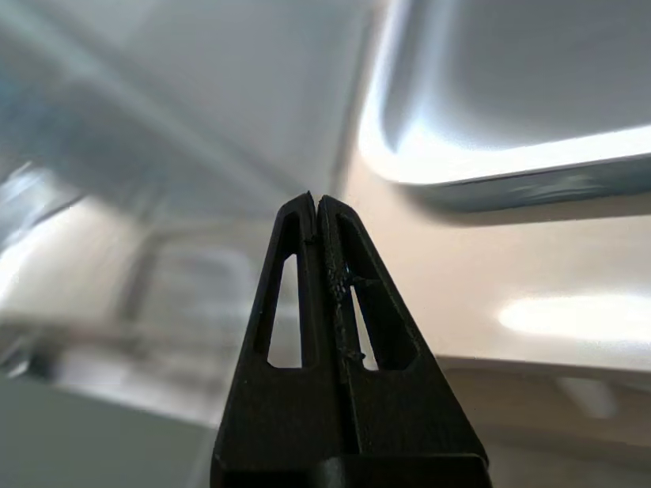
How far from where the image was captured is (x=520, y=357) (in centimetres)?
40.4

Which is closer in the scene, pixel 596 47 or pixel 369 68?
pixel 596 47

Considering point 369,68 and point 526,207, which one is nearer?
point 526,207

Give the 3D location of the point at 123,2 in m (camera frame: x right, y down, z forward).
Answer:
(-0.196, -0.233, 0.478)

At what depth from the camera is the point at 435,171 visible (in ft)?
1.59

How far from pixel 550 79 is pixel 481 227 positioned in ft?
0.51

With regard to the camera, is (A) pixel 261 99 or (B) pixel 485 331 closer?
(B) pixel 485 331

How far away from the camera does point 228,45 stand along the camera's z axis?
0.56m

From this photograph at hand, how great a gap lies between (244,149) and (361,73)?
192 mm

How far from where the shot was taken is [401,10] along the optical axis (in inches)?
23.44

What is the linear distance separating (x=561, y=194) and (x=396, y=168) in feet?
0.49

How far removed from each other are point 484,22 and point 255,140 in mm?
284

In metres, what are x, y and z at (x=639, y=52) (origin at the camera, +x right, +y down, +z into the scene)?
(0.257, -0.158, 0.448)

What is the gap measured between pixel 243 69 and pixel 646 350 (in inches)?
17.84

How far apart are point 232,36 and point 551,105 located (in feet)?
1.09

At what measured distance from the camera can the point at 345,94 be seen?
0.65 m

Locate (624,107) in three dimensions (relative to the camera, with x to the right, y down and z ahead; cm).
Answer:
(23.8, -11.0, 43.6)

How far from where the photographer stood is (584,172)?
0.38 meters

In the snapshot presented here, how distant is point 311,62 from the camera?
0.63 m

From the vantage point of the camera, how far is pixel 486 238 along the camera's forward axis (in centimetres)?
46.7

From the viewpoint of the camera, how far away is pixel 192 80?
0.54m
